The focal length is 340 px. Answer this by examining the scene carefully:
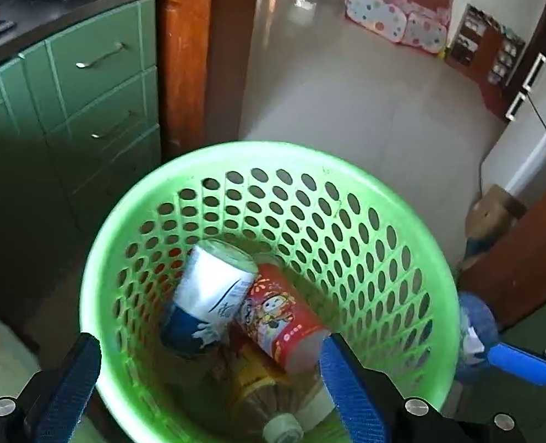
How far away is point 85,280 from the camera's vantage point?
0.18 m

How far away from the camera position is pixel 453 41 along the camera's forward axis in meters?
3.02

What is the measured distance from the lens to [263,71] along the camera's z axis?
76.80 inches

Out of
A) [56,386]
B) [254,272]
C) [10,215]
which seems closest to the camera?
[56,386]

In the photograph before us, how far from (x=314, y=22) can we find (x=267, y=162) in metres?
3.19

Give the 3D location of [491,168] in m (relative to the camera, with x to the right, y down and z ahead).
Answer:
(1.252, -0.317, 1.616)

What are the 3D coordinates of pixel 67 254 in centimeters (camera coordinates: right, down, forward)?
(-60.2, 9.0, 87.0)

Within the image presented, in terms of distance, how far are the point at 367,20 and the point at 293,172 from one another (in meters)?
3.60

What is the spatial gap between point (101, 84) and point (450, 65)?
382.3cm

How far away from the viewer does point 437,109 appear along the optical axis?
2.23m

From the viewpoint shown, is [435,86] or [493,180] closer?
[493,180]

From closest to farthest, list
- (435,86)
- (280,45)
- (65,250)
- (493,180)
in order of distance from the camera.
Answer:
(65,250) → (493,180) → (280,45) → (435,86)

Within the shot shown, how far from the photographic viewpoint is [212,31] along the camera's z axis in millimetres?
792

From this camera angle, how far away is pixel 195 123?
1.02m

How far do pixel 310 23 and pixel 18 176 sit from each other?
2990 mm

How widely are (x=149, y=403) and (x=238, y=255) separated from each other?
0.17 meters

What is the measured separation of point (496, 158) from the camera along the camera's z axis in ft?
5.20

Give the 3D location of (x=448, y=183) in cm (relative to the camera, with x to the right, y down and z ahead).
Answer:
(95.6, -21.8, 165.7)

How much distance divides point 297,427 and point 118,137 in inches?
33.71

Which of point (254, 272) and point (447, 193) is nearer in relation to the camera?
point (254, 272)

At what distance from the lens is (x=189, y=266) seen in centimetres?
29.6

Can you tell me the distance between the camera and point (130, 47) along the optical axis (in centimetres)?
71.1

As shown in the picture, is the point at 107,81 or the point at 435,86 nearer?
the point at 107,81
